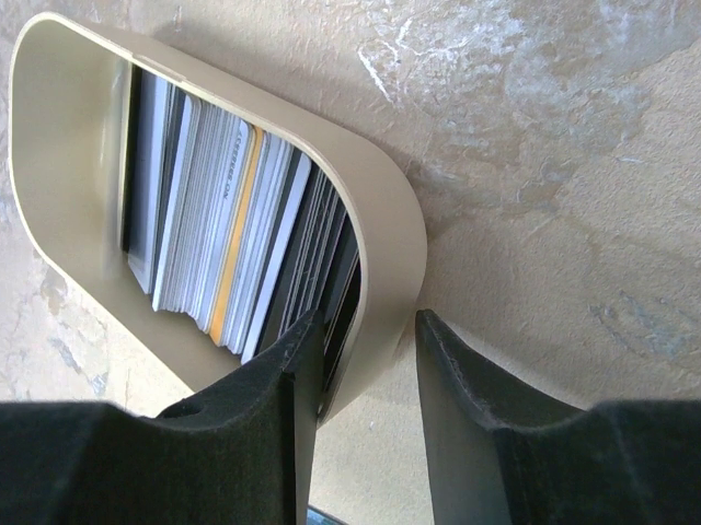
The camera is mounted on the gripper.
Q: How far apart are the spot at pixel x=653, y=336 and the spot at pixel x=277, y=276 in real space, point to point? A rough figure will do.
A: About 11 cm
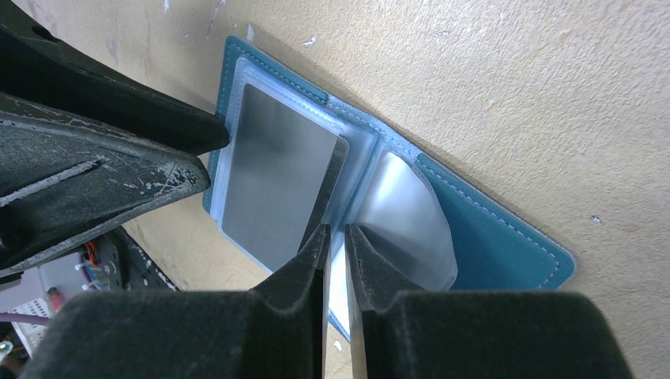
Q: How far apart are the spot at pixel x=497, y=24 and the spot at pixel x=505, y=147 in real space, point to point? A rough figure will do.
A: About 4 cm
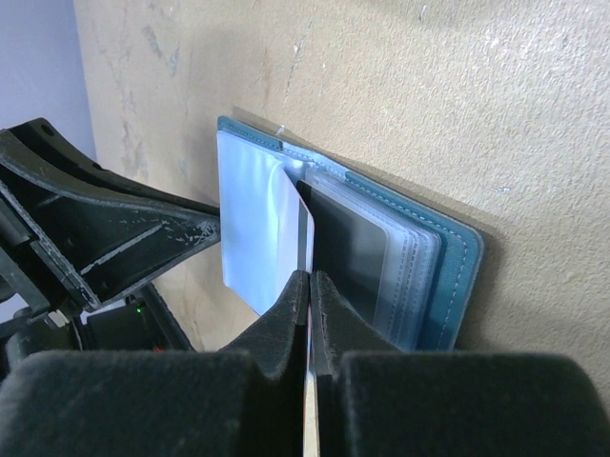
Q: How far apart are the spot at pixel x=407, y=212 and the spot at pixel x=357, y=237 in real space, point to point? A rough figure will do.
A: About 2 cm
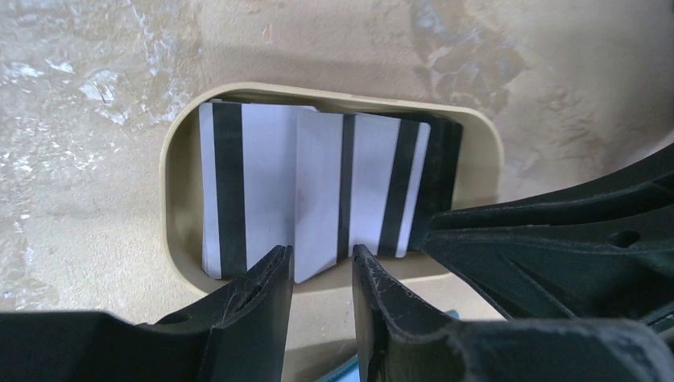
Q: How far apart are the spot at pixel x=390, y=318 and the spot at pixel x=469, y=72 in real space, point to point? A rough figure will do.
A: About 22 cm
